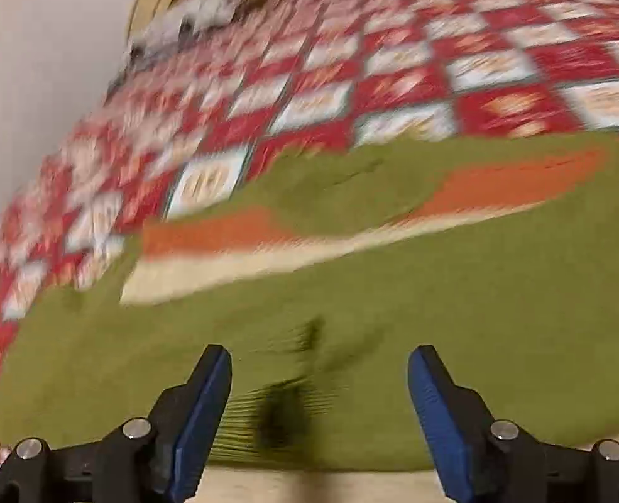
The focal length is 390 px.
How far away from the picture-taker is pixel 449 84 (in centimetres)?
33.2

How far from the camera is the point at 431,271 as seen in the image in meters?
0.193

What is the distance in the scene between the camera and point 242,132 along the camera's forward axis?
417mm

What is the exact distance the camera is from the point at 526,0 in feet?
1.525

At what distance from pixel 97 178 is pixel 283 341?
498 mm

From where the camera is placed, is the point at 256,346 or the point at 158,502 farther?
the point at 256,346

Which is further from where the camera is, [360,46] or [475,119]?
[360,46]

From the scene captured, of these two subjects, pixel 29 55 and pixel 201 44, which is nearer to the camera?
pixel 201 44

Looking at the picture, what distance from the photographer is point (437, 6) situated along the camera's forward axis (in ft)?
1.806

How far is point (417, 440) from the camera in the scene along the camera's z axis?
0.435ft

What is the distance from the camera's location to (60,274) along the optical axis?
0.372m

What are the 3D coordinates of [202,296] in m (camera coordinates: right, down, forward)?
(-0.068, 0.029, 0.241)

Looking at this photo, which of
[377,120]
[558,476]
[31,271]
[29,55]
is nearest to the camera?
[558,476]

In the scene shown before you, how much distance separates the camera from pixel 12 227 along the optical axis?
631mm

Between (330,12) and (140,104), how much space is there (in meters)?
0.482

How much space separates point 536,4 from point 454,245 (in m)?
0.532

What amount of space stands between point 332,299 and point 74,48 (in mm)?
2125

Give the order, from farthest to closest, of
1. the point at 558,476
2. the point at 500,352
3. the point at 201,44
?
the point at 201,44
the point at 500,352
the point at 558,476

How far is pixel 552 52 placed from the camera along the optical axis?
0.320 meters

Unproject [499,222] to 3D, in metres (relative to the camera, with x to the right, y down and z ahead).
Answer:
(0.106, -0.016, 0.197)

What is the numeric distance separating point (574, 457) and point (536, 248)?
0.450 feet

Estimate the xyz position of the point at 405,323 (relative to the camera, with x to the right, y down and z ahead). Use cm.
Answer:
(4.5, 3.4, 17.8)

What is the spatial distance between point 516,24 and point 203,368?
0.543m
